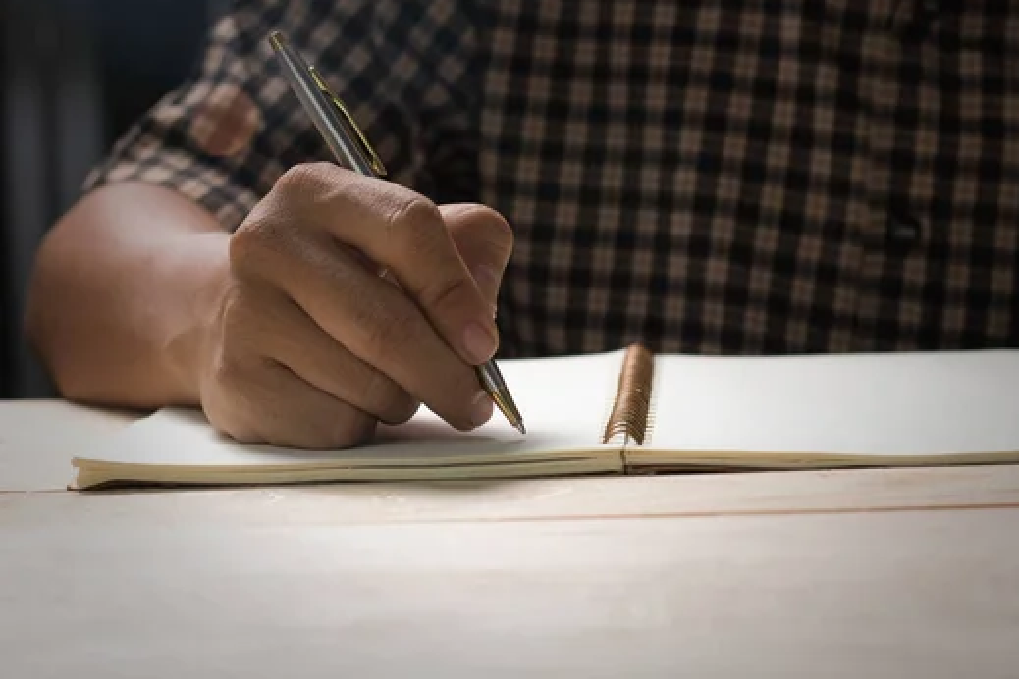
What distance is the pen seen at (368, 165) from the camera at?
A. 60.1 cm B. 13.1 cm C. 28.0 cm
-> A
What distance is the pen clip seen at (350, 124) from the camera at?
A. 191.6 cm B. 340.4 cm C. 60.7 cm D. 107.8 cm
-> C
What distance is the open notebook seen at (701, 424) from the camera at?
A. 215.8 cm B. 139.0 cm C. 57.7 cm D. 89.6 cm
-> C
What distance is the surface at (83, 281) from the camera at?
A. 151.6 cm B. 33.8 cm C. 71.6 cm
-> C
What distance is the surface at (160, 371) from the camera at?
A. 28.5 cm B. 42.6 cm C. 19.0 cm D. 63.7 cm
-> D
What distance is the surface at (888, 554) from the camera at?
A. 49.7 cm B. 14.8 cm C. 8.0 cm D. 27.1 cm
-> A
